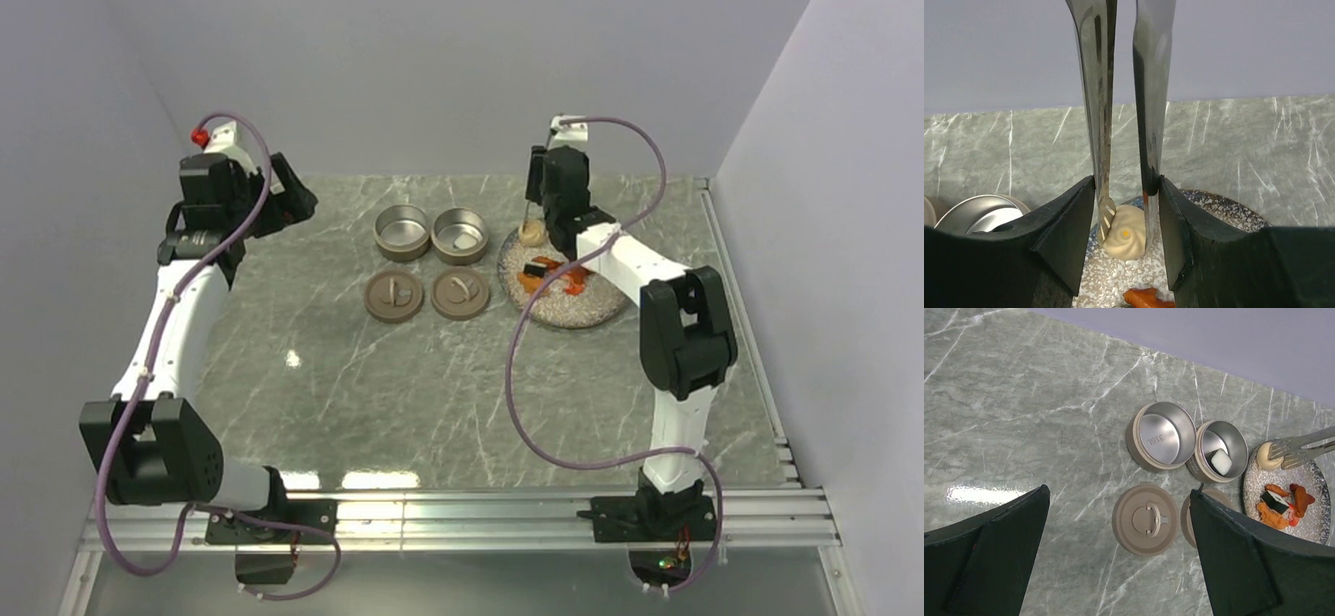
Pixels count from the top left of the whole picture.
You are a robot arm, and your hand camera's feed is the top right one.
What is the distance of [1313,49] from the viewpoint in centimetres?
30.9

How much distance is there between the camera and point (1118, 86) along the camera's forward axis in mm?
357

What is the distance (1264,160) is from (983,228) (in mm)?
368

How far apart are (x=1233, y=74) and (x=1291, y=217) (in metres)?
0.199

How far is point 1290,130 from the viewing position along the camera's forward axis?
358mm

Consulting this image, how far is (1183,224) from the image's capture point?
81 millimetres

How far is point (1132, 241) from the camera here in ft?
0.863

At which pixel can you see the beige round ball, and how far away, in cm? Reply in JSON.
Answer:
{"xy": [1124, 238], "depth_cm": 26.2}

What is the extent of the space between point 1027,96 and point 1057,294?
33.9 cm

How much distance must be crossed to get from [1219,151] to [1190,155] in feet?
0.133

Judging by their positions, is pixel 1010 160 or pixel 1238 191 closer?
pixel 1238 191

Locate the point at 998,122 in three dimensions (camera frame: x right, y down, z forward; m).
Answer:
(-0.206, -0.046, 0.381)

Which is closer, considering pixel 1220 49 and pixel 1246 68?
pixel 1220 49

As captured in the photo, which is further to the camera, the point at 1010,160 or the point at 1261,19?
the point at 1010,160

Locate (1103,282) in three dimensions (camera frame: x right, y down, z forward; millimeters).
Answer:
(-34, 144, 279)

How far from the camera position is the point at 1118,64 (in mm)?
322

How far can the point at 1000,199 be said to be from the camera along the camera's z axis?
11.38 inches

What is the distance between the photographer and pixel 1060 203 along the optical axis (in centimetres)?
10.2
